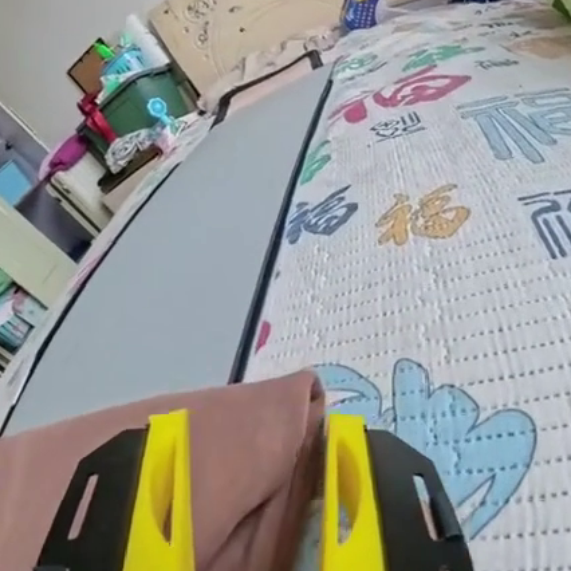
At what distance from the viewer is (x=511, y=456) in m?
0.17

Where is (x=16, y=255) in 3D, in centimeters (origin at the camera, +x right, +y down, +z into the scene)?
(-238.5, -45.3, 300.3)

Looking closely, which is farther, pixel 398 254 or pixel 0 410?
pixel 0 410

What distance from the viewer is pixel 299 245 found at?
1.433 ft

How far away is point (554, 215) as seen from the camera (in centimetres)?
28.2

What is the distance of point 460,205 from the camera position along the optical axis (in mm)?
348

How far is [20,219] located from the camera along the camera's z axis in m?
3.12

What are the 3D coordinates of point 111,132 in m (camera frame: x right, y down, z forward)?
(-1.177, -1.175, 2.553)

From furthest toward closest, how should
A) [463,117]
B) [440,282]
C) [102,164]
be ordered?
[102,164] → [463,117] → [440,282]

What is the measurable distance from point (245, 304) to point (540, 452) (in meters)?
0.29

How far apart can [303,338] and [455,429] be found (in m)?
0.15

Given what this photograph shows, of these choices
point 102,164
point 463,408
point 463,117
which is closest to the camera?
point 463,408

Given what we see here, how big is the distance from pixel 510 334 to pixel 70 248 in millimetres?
4270

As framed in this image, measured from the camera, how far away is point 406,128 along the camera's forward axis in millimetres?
544

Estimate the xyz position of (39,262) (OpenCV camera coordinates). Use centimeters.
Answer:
(-225.9, -37.4, 318.4)

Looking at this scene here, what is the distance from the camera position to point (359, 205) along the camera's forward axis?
43.4cm

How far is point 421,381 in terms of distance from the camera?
23.4 centimetres

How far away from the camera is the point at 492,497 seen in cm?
15.9

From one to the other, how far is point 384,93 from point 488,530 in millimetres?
769

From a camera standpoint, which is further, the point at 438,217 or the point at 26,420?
the point at 26,420

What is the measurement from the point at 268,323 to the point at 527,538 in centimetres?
27.6

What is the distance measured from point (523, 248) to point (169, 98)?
9.048 ft

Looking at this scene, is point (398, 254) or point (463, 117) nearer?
point (398, 254)
